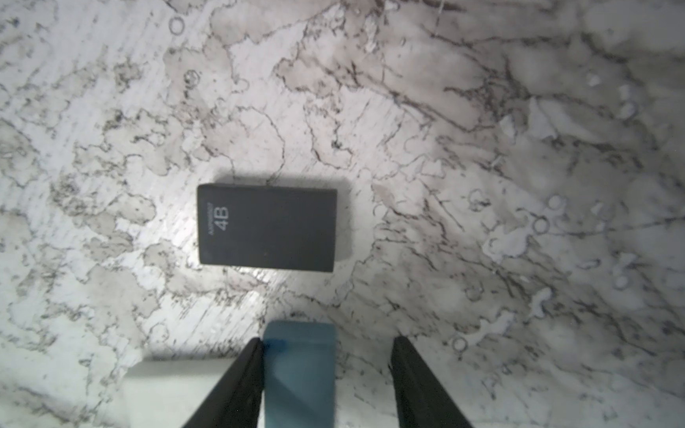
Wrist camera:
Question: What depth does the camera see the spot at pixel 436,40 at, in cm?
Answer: Somewhere near 9 centimeters.

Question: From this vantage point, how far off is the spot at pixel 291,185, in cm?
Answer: About 9 centimeters.

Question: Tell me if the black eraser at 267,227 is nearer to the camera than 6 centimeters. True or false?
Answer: false

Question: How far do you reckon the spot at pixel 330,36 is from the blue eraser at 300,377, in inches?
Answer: Around 4 inches, point to point.

